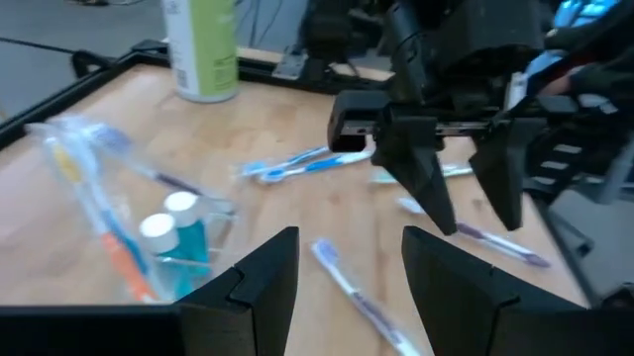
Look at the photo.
[request] If the image were rotated 180 degrees, which side would the white cap at (157, 230) be on, right or left?
[reply] right
[request] Suppose the arm on whichever side of the frame is closer handles the white cap at (157, 230). Is that the right-side arm?
[reply] no
